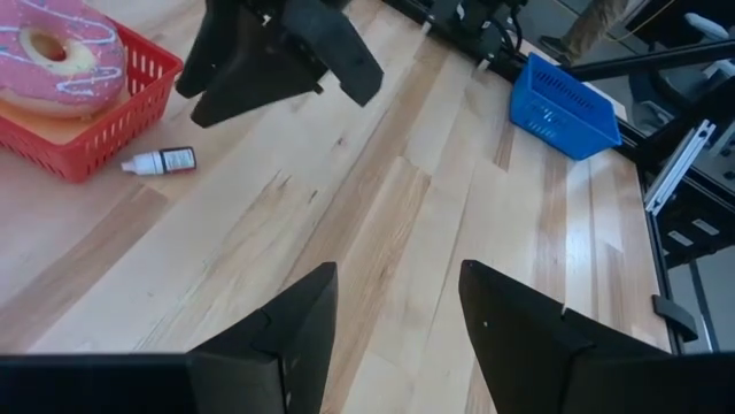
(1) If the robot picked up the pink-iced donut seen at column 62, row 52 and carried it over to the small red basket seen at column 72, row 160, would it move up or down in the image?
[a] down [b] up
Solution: a
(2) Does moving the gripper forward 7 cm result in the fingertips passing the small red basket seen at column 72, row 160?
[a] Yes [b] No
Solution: b
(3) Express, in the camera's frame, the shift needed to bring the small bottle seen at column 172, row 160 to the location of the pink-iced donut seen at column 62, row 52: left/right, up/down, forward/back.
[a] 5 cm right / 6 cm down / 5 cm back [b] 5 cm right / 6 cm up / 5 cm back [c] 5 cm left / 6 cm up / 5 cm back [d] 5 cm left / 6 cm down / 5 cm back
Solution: c
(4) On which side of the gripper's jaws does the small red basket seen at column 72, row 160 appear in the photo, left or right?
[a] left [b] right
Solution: a
